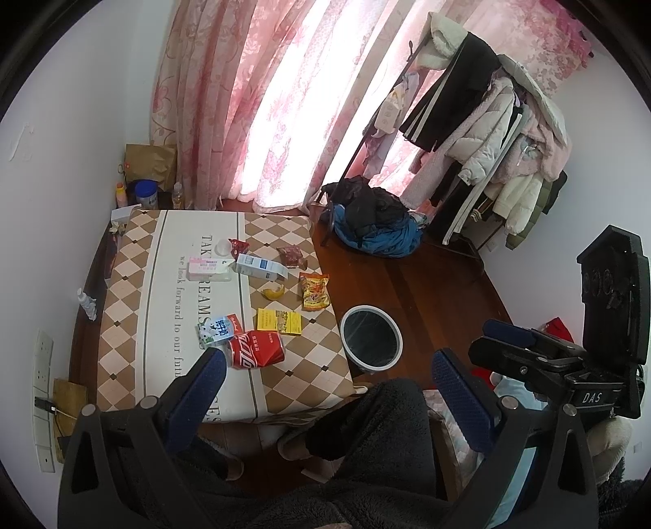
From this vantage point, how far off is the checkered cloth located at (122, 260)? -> Maybe 471 millimeters.
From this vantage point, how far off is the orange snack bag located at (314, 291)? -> Maybe 631 millimeters.
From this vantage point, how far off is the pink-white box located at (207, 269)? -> Maybe 528 millimeters.
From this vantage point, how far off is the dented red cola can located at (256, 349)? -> Maybe 458 millimeters.
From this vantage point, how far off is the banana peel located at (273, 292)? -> Maybe 568 millimeters.
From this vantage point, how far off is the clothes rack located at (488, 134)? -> Maybe 850 millimeters.
